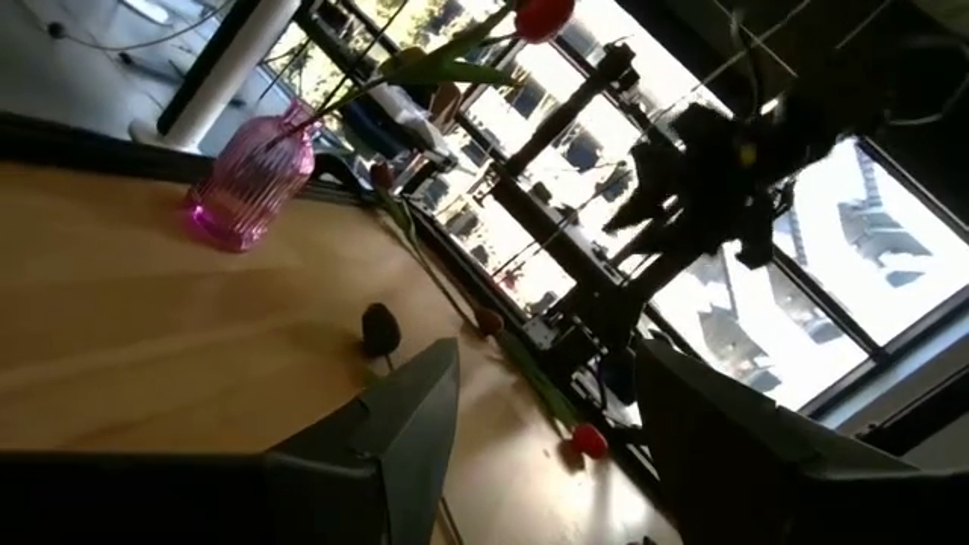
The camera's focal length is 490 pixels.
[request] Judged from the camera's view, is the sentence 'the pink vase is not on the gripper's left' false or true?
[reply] false
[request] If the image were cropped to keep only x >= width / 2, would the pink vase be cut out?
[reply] yes
